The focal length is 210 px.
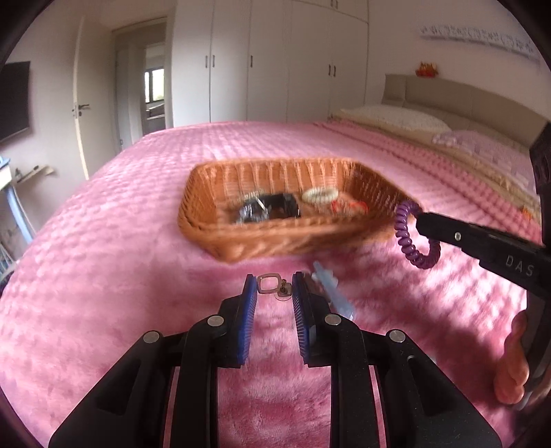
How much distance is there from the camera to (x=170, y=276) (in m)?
0.192

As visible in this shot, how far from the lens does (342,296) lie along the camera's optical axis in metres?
0.180

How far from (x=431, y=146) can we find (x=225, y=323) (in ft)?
3.508

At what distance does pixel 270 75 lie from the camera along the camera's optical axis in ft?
5.412

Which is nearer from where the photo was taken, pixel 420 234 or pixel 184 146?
pixel 420 234

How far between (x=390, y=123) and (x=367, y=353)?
4.151ft

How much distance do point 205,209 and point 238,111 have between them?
189.9 centimetres

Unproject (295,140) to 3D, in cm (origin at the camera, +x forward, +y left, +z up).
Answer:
(75.6, -7.7, 33.3)

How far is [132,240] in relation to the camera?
0.754 feet

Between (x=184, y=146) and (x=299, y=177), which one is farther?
(x=184, y=146)

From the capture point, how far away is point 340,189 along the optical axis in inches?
14.49

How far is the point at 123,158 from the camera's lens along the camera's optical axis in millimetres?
586

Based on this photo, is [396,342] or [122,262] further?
[122,262]

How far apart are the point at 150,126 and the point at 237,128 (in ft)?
11.992

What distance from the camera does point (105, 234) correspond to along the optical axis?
235 mm

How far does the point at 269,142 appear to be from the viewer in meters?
0.695

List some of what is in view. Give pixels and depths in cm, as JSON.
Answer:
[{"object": "bed", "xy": [103, 259], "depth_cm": 19.6}, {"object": "pink bedspread", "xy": [103, 241], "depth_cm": 22.2}, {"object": "small square-framed earring", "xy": [268, 284], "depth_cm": 13.3}]

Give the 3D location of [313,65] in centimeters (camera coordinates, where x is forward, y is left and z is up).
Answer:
(166.9, -38.6, 166.0)
